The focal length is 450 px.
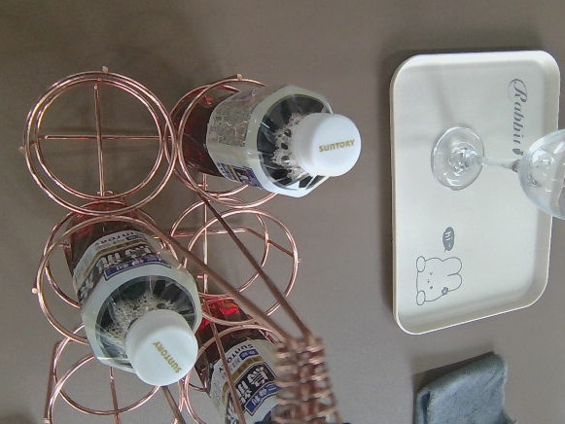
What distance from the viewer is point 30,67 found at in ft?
1.15

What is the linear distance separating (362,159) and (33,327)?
34.6 centimetres

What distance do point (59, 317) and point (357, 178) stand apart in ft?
1.02

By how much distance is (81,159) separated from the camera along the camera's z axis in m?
0.38

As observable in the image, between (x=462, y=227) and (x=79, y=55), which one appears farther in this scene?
(x=462, y=227)

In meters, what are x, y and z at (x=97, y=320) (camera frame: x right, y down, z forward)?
(-0.094, 0.055, 0.229)

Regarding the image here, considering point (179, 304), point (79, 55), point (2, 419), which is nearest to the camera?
point (179, 304)

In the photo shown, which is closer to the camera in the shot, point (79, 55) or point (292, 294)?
point (79, 55)

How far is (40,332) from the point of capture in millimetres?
393

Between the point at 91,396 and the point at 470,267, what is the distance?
1.415 ft

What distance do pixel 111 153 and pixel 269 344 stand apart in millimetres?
208

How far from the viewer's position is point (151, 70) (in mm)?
382

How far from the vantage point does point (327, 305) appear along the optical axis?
0.49 meters

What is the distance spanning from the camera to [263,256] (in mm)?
450

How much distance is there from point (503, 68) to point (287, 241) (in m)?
0.31

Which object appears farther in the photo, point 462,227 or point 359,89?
point 462,227

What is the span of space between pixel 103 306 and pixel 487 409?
54.7 cm

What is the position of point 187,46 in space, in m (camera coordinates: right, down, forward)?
(-0.082, -0.143, 0.388)

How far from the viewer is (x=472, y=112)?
0.50m

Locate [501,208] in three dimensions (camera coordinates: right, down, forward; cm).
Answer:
(25.8, -0.4, 54.0)

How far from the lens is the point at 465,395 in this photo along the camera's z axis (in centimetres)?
56.6

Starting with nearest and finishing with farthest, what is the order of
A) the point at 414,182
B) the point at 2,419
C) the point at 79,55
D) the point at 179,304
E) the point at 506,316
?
the point at 179,304, the point at 79,55, the point at 2,419, the point at 414,182, the point at 506,316

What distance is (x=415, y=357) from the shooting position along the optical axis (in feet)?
1.78
